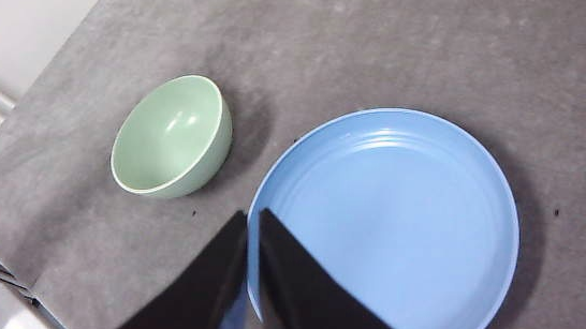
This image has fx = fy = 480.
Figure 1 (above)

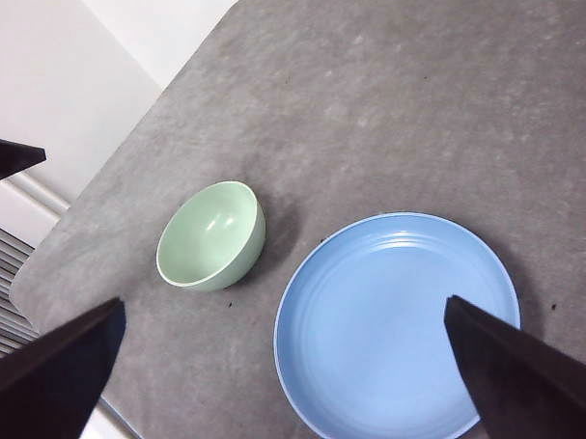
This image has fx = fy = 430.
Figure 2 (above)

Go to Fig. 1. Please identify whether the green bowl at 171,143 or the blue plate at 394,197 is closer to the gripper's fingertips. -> the blue plate
